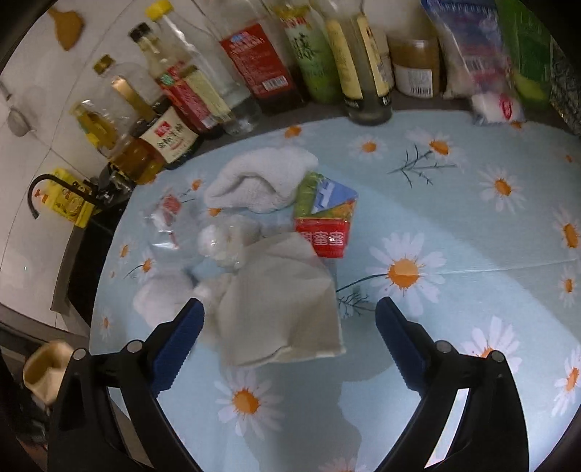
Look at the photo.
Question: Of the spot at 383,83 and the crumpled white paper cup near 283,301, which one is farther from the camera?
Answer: That would be the spot at 383,83.

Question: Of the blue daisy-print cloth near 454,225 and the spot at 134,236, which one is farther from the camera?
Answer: That would be the spot at 134,236.

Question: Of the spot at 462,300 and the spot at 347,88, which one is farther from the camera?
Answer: That would be the spot at 347,88.

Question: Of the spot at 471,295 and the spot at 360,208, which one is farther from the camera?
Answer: That would be the spot at 360,208.

